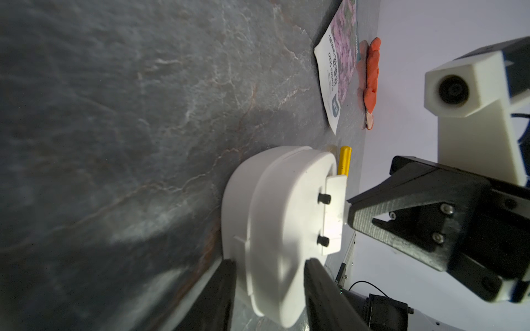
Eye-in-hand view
How far should the hand move laterally to line up with the seed packet seen at (340, 65)?
It's 8.7 cm to the right.
camera view, up or down, to get the fingers pointed at the seed packet seen at (340, 65)
Up in the wrist-cam view.
How far in front of the end effector tip, along its axis, is the seed packet seen at (340, 65)?
18.6 cm along the approach axis.
